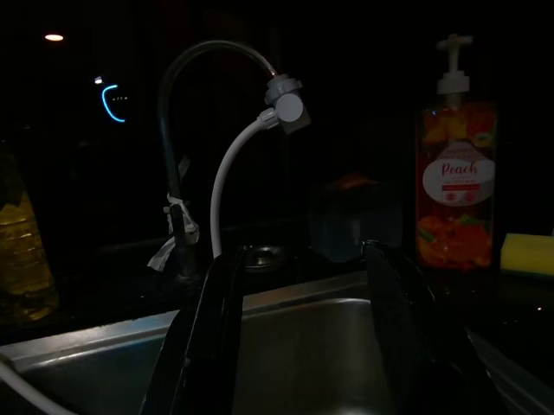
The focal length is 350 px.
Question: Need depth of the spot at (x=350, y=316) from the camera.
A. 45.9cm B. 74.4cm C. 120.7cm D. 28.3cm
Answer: A

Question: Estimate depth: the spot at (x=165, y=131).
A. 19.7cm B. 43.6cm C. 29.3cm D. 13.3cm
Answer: B

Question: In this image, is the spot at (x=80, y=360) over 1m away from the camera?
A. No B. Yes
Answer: A

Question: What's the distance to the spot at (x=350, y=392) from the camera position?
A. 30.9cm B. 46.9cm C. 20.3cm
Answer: B

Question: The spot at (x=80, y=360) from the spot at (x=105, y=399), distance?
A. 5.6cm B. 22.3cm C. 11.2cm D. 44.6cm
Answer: A

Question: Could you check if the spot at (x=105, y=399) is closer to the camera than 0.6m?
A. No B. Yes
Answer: B

